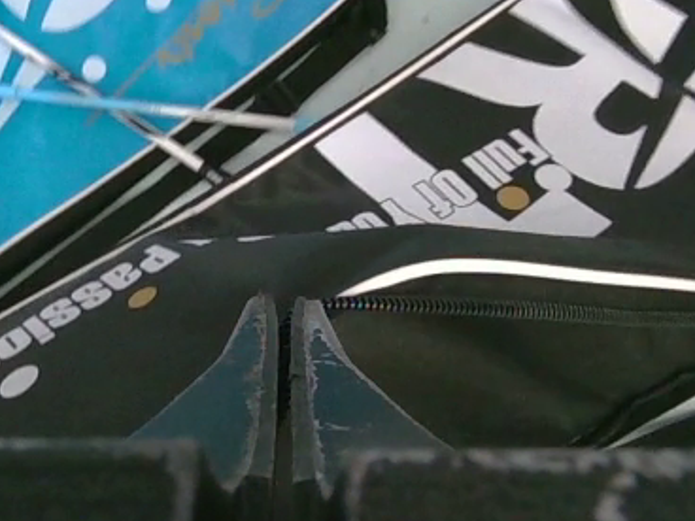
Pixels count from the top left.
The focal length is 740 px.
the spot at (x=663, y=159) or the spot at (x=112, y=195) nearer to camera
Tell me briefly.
That would be the spot at (x=663, y=159).
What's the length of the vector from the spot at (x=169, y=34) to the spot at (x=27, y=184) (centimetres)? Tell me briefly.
About 13.1 centimeters.
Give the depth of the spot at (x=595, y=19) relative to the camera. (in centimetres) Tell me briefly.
Somewhere near 34.8 centimeters.
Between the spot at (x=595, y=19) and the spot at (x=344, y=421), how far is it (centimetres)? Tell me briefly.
The distance is about 31.3 centimeters.
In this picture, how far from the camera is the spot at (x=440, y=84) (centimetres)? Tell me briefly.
35.2 centimeters or so.
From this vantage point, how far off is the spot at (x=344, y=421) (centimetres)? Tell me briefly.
It's roughly 8.9 centimeters from the lens.
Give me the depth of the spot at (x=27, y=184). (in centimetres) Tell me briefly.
About 45.3 centimeters from the camera.
